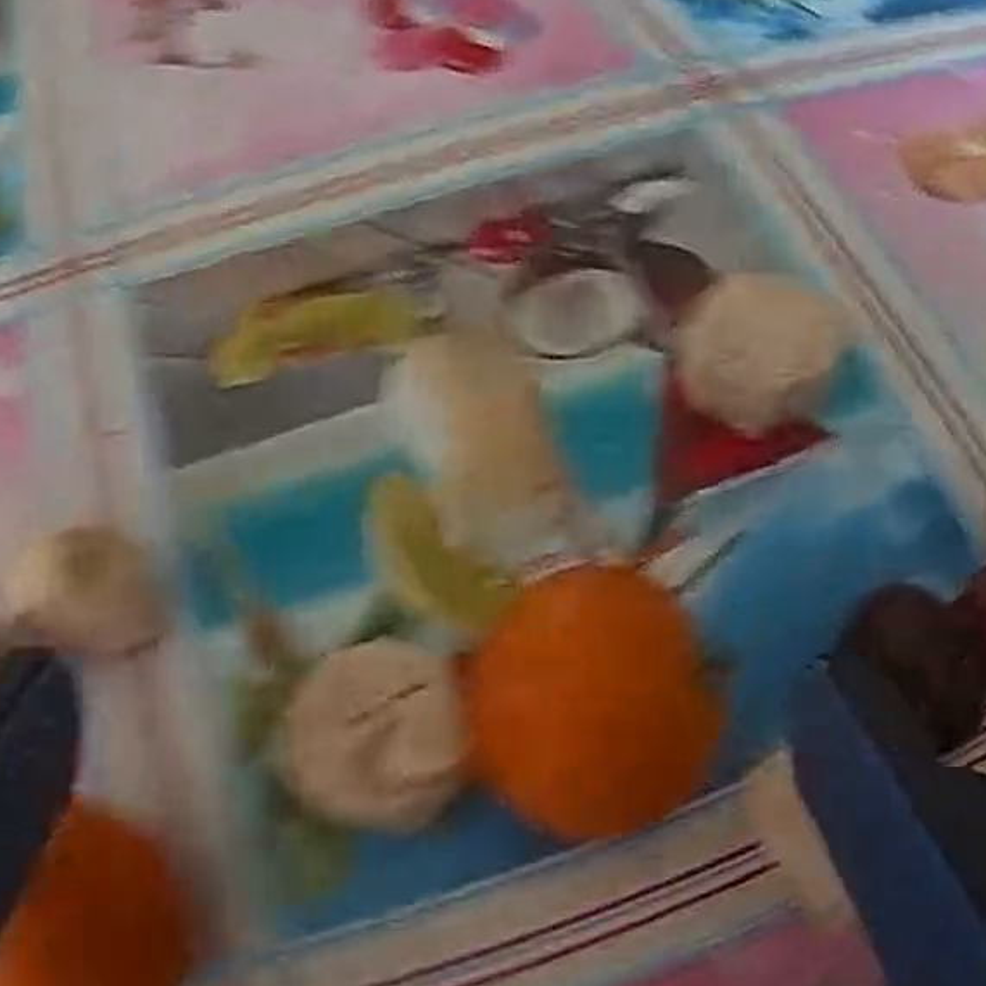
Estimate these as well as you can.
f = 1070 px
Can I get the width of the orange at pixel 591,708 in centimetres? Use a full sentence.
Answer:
From the image, the width of the orange at pixel 591,708 is estimated at 3.0 cm.
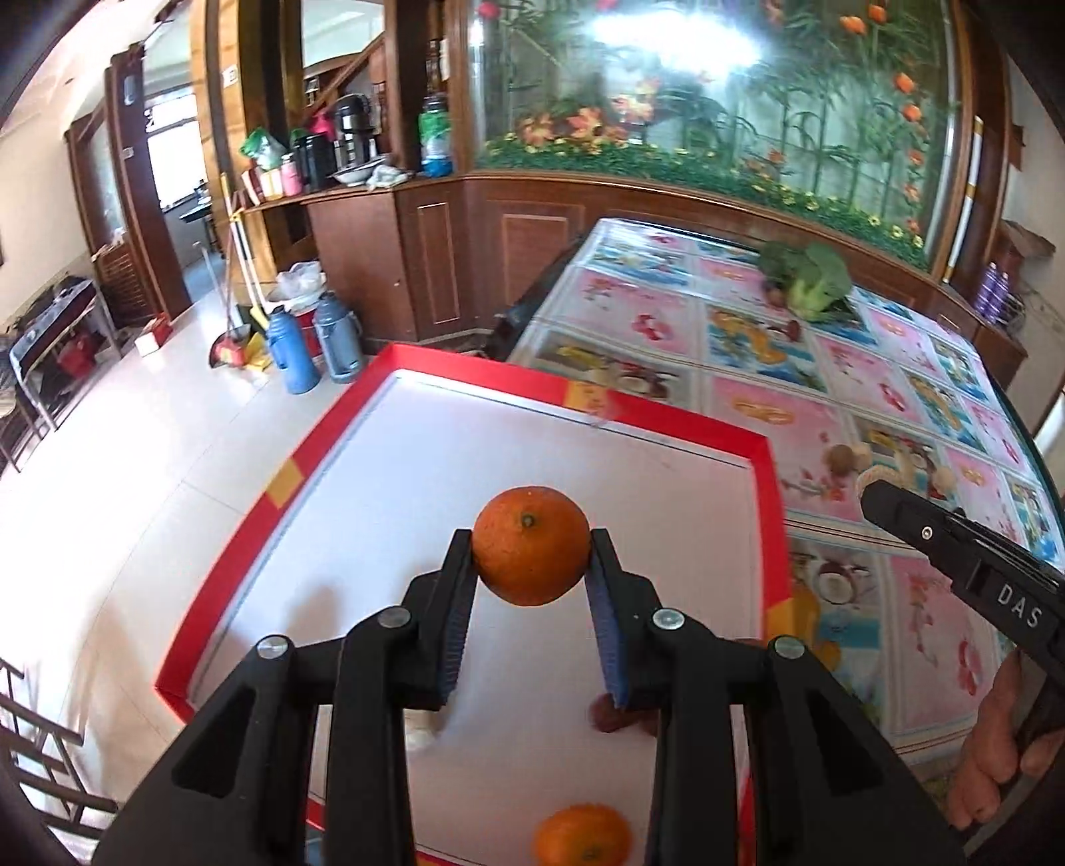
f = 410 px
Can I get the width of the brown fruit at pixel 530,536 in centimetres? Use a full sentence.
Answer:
From the image, the width of the brown fruit at pixel 530,536 is estimated at 3.1 cm.
